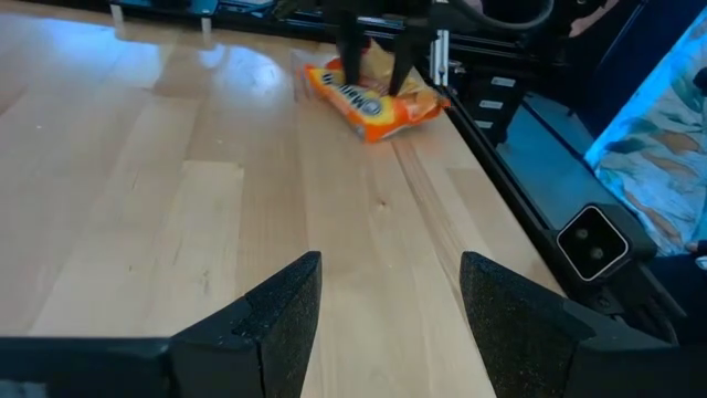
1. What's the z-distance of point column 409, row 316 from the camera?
Roughly 22.6 centimeters from the viewpoint.
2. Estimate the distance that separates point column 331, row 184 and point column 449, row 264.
Around 11.7 centimeters.
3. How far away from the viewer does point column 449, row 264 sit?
Roughly 26.6 centimeters from the viewpoint.
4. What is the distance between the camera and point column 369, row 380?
19.3 centimeters or so.
